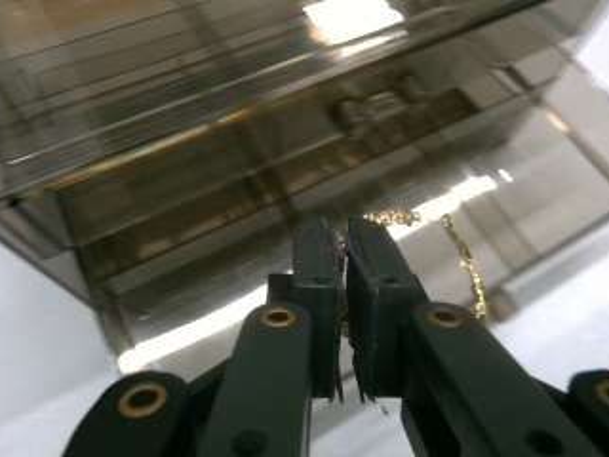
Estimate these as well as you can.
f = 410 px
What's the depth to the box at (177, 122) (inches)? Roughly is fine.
4
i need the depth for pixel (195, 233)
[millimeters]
207
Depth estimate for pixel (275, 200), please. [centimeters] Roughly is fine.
22
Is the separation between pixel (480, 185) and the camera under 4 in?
No
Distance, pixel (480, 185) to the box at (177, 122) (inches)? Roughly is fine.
7
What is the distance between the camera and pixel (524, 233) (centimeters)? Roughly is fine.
22
